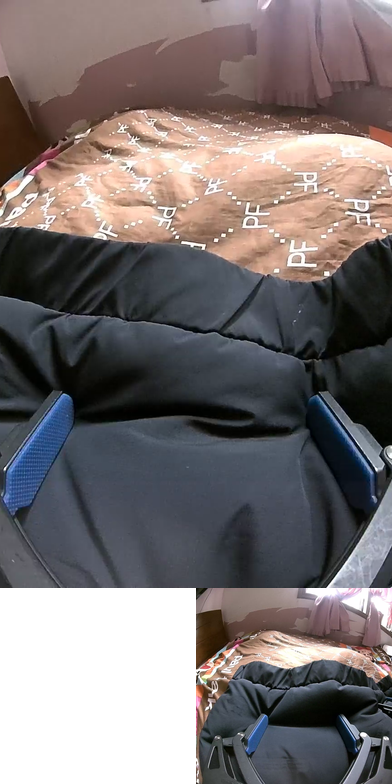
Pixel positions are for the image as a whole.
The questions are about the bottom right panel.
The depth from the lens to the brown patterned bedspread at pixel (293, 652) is 380 millimetres.
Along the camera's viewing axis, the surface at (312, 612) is 670 millimetres out.
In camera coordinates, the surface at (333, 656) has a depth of 392 millimetres.
